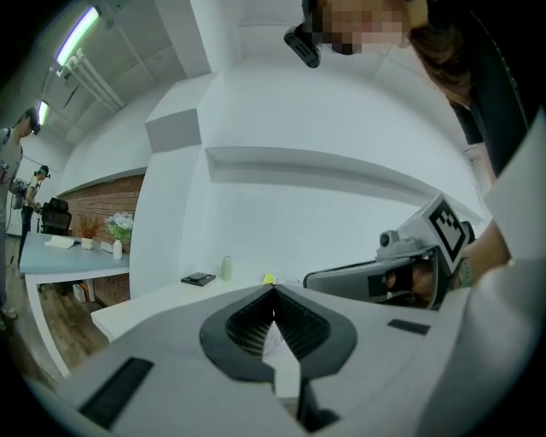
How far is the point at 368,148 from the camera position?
0.657 meters

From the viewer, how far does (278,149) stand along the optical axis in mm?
657

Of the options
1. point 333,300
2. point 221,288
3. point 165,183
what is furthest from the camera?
point 165,183

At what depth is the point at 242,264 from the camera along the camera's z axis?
27.35 inches

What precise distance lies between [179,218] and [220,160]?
458 mm

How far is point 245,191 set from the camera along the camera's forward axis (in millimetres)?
763

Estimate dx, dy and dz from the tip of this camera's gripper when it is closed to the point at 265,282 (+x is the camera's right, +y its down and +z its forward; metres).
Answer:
(-0.039, 0.263, 0.503)

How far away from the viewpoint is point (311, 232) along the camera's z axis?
72.5cm

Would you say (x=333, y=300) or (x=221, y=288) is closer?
(x=333, y=300)

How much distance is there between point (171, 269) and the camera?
500 mm

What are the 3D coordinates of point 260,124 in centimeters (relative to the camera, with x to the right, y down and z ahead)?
(-6.7, -57.5, 67.1)

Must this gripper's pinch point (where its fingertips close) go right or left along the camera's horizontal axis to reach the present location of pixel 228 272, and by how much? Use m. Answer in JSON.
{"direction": "left", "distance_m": 0.234}

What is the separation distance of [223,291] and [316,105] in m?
1.258

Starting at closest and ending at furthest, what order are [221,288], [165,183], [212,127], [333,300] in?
[333,300], [221,288], [165,183], [212,127]

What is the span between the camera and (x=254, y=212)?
0.743 metres

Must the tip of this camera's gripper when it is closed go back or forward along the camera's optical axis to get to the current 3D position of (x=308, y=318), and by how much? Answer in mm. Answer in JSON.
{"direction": "back", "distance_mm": 49}

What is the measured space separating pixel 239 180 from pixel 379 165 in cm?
89.6

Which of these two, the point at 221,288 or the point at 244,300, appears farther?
the point at 221,288

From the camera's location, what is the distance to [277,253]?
27.78 inches

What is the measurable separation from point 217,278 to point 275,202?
0.538 meters

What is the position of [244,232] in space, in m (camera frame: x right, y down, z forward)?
(-0.156, 0.075, 0.724)

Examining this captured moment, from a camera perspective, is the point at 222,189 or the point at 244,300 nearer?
the point at 244,300

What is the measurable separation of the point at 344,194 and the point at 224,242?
0.800 meters

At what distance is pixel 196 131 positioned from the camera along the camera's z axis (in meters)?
0.572

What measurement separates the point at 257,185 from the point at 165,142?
0.648m

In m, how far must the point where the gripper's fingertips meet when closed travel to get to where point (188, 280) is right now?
0.581

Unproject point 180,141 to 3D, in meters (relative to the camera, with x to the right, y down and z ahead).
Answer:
(-0.537, -0.462, 0.596)
